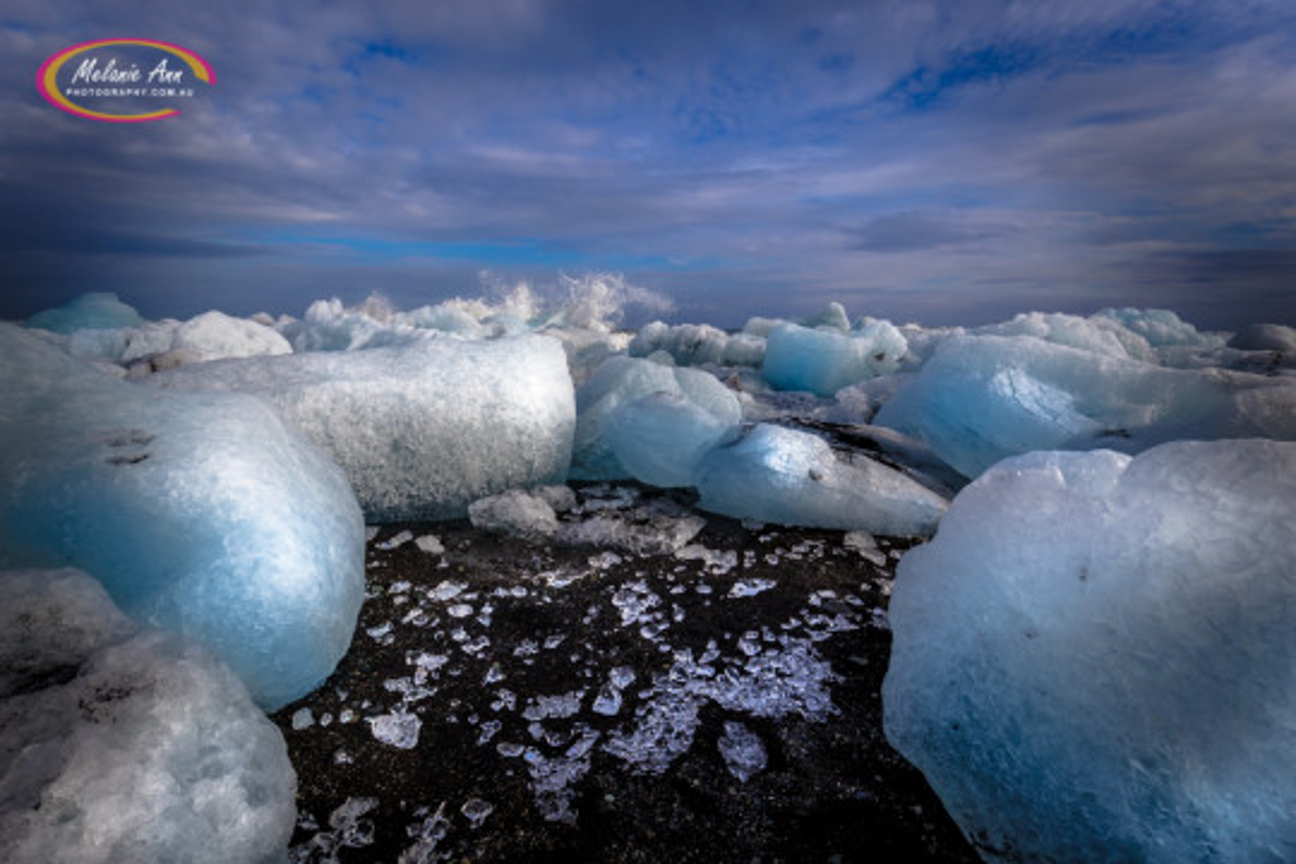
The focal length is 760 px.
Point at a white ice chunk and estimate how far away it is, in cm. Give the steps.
Location: (418, 418)
Edges: (150, 380), (572, 428)
Size in the image = sqrt((572 - 150)^2 + (428 - 380)^2) = 425 px
Actual size: about 110.0 cm
Depth = focal length * actual size / size in the image = 760 * 110.0 / 425 = 196.7 cm
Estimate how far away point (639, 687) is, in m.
1.36
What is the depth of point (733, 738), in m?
1.25
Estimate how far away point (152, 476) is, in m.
1.34
